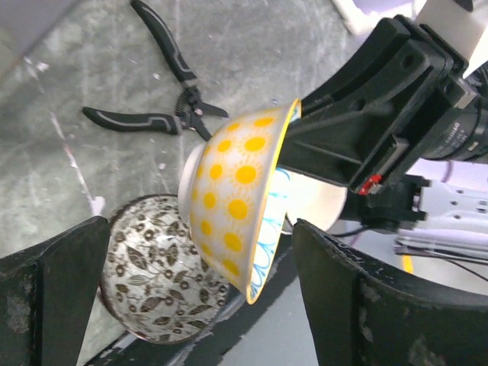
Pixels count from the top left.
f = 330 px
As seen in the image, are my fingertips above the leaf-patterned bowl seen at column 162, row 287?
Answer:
yes
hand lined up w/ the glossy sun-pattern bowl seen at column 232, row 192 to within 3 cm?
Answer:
yes
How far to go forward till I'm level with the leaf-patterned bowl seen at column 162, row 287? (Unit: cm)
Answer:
~3.6 cm
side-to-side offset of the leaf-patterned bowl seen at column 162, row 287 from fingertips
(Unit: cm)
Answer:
4.0 cm left
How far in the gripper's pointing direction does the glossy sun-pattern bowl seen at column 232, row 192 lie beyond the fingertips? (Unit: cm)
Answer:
~1.3 cm
